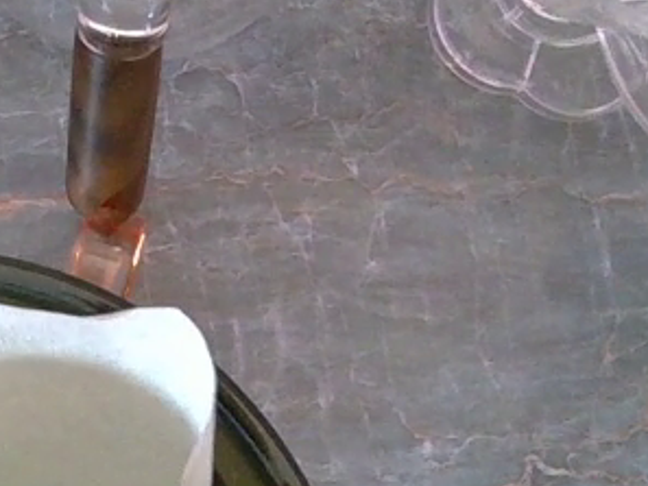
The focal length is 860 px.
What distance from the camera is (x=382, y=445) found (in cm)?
27.4

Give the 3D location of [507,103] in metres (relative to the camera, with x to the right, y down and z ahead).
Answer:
(0.060, -0.047, 0.299)

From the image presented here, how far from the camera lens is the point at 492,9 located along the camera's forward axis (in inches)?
11.88

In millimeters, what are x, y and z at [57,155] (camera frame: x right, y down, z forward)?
(-85, -28, 262)

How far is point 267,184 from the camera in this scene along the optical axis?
27.6 cm

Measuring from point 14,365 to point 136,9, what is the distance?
103 millimetres

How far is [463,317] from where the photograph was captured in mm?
285

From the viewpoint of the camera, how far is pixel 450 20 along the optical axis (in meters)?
0.298

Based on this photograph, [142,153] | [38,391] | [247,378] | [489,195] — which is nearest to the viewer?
[38,391]

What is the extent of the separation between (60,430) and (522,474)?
0.698 feet

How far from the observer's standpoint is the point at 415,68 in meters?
0.293

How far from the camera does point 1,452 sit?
0.100 metres

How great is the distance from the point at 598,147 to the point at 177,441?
240 mm

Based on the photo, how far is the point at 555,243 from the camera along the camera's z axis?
0.970ft

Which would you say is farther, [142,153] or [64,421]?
[142,153]

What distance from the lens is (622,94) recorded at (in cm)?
30.7

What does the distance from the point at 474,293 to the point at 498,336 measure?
0.016m

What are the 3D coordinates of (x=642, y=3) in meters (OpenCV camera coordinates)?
(0.102, -0.078, 0.294)

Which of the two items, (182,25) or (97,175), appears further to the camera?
(182,25)

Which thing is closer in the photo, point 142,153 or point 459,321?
point 142,153

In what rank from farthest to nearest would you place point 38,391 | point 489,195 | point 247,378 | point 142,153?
point 489,195
point 247,378
point 142,153
point 38,391

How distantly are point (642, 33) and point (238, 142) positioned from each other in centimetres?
12.0

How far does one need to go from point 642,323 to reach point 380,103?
0.368 feet
